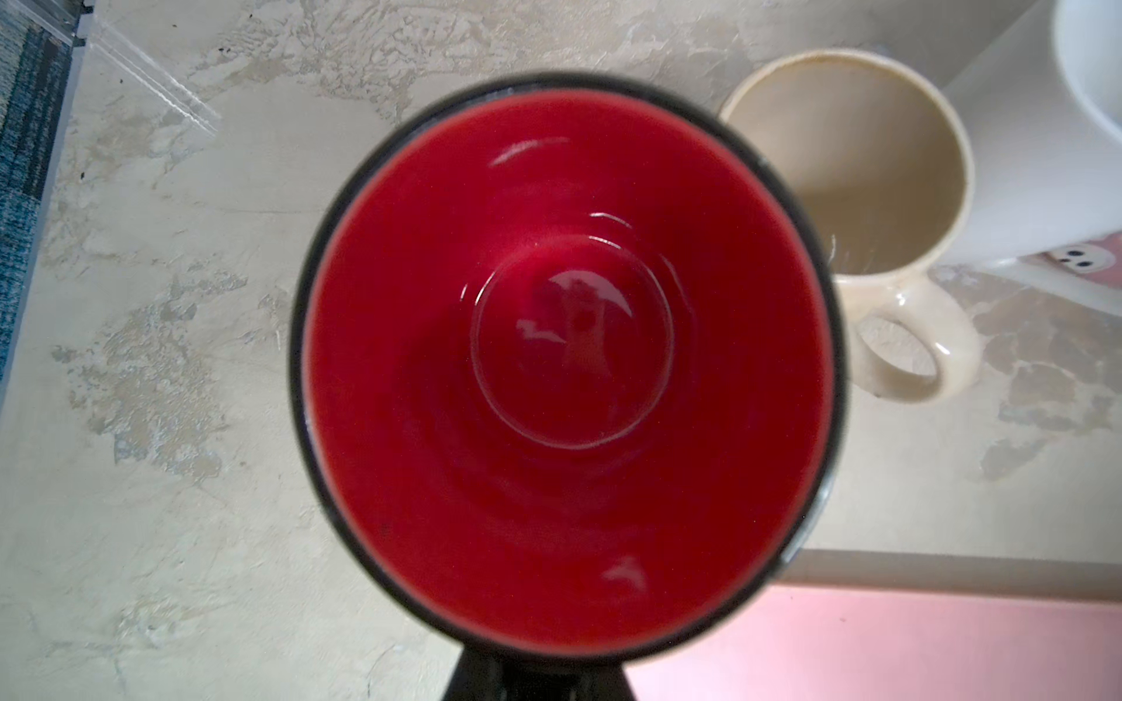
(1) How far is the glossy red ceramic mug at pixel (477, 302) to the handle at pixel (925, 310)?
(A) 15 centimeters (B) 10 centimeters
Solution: A
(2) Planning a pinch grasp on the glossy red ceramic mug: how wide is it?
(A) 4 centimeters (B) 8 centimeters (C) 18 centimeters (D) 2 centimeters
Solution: B
